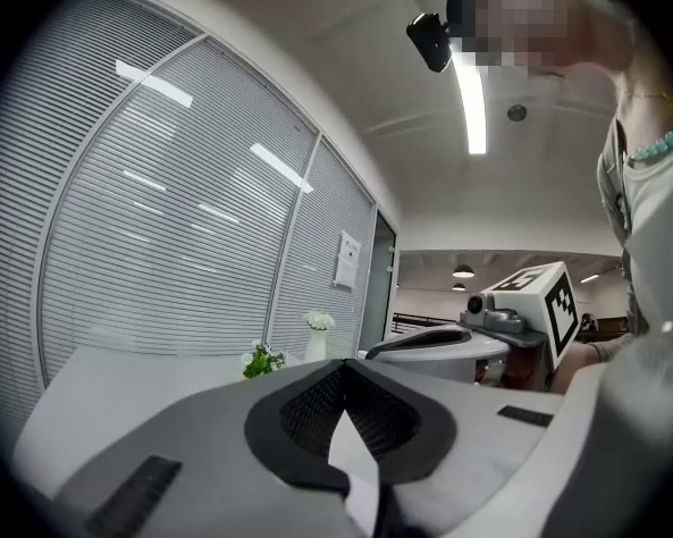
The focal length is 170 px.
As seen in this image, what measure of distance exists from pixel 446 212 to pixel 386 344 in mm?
3141

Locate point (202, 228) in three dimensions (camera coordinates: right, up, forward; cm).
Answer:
(-61.7, 18.7, 67.1)

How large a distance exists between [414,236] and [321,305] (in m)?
2.209

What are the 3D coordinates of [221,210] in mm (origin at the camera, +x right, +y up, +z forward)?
(-566, 289, 740)

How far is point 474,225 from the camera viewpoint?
2.158m

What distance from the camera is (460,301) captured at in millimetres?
4533

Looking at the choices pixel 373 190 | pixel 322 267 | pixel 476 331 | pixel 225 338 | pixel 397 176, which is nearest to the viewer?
pixel 476 331

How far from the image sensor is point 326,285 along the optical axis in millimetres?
1380

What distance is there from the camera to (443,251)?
2.428 m

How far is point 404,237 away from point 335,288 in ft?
6.478

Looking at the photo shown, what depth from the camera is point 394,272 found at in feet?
8.949

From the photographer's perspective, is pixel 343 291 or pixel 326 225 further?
pixel 343 291

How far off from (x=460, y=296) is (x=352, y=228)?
4.847m

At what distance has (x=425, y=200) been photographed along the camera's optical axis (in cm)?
280.2

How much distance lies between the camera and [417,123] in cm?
175.1

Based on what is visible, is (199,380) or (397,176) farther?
(397,176)

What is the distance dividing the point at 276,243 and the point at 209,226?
394 mm

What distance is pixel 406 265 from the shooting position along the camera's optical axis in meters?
4.924

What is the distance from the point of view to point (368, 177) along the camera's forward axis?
1.957m

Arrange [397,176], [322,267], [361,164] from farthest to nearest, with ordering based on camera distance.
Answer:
1. [397,176]
2. [361,164]
3. [322,267]

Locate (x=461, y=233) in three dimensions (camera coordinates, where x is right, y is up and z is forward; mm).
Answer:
(1937, 568, 2274)

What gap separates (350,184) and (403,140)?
4.934 feet

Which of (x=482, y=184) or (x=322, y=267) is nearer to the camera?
(x=322, y=267)
